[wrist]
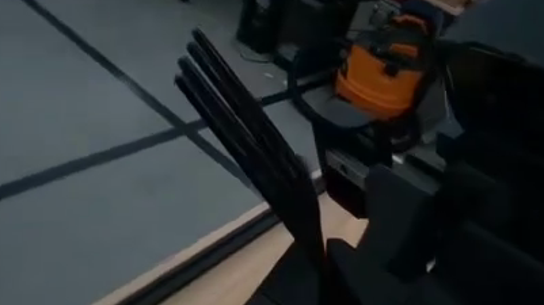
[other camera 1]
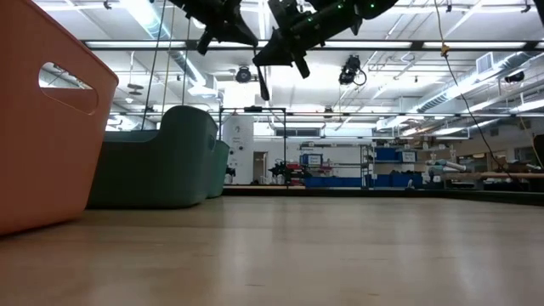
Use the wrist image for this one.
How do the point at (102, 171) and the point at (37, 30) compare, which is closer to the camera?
The point at (102, 171)
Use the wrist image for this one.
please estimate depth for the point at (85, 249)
1.44 meters
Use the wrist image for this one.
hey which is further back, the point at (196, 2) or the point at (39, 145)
The point at (196, 2)
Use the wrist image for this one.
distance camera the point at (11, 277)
1.30 meters
